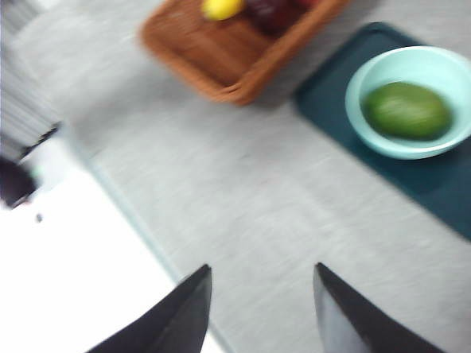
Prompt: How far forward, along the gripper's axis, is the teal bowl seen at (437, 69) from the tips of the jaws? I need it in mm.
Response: about 288 mm

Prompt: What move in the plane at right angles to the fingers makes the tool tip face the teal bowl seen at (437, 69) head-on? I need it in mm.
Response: 182 mm to the right; 53 mm up

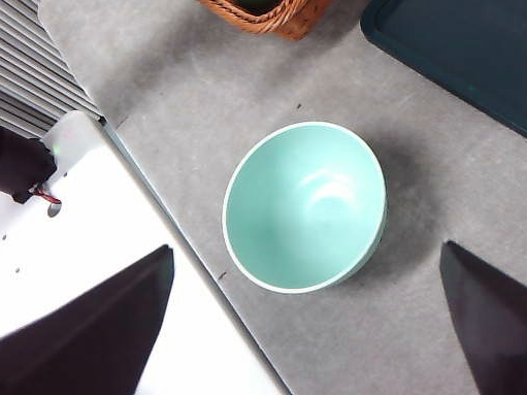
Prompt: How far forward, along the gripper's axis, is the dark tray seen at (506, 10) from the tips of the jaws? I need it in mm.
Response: about 279 mm

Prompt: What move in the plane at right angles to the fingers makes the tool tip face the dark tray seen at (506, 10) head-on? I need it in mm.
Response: 157 mm to the right; 38 mm up

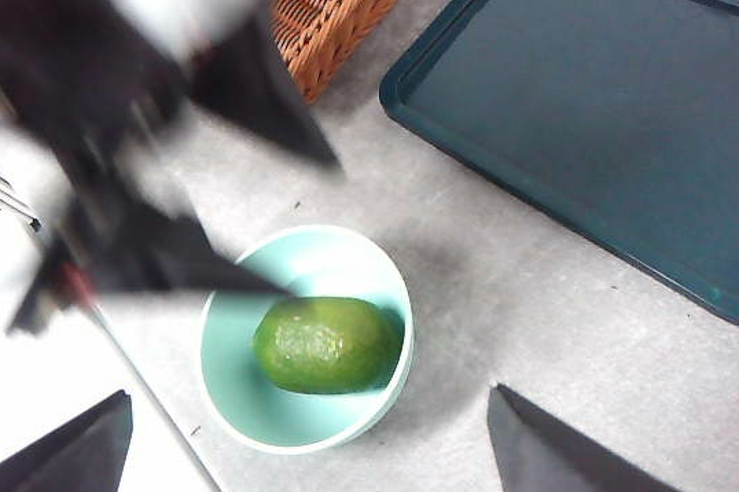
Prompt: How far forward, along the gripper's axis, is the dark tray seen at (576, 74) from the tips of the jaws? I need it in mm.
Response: about 280 mm

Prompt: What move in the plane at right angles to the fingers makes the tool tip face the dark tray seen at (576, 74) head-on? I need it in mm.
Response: 158 mm to the right; 40 mm up

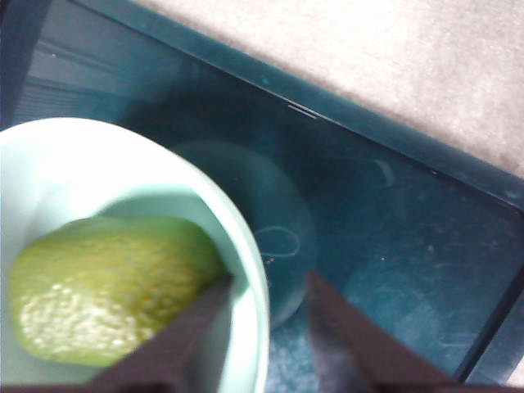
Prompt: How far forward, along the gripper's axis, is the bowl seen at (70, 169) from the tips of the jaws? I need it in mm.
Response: about 15 mm

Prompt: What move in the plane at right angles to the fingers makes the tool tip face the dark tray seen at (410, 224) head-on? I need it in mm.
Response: 53 mm to the right; 11 mm up

